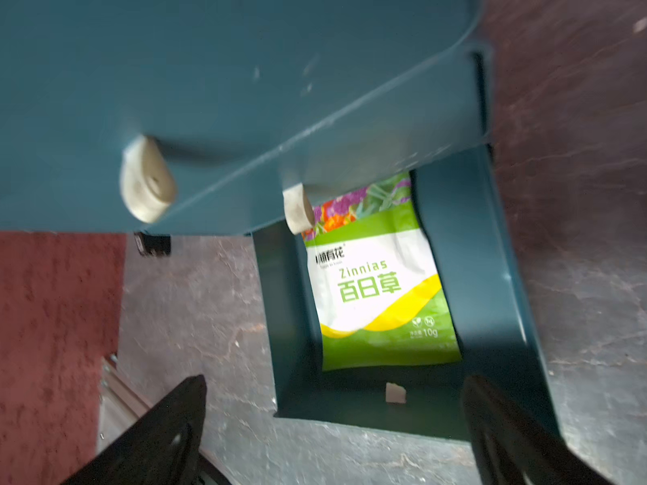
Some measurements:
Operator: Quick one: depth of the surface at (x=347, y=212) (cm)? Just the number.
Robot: 25.0
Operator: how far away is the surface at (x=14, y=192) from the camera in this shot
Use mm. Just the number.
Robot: 92
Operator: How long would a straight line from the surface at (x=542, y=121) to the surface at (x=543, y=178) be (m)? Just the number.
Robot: 0.036
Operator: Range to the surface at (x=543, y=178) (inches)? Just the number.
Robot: 6.9
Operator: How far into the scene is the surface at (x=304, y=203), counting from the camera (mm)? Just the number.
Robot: 143
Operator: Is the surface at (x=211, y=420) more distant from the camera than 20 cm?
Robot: Yes
